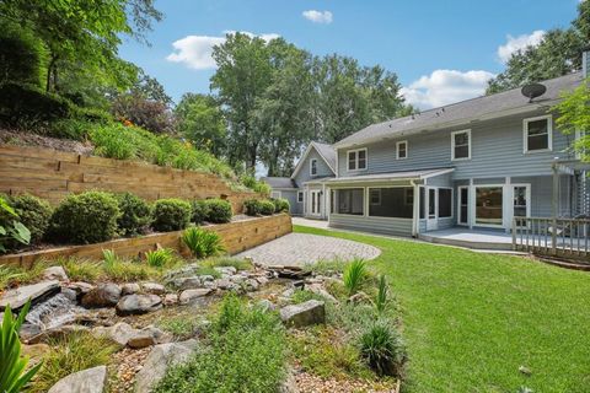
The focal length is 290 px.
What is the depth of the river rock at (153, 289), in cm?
393.4
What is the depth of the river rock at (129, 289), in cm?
374.7
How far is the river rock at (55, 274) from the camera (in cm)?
367.0
